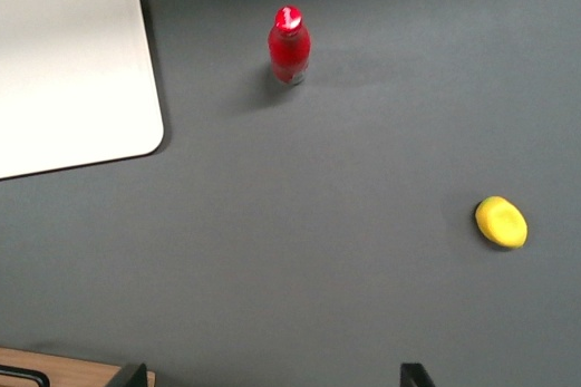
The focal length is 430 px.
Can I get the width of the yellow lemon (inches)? 2.3
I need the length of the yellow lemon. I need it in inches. 3.3
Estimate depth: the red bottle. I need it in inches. 18.0
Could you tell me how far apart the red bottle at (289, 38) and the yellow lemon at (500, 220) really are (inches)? 15.2
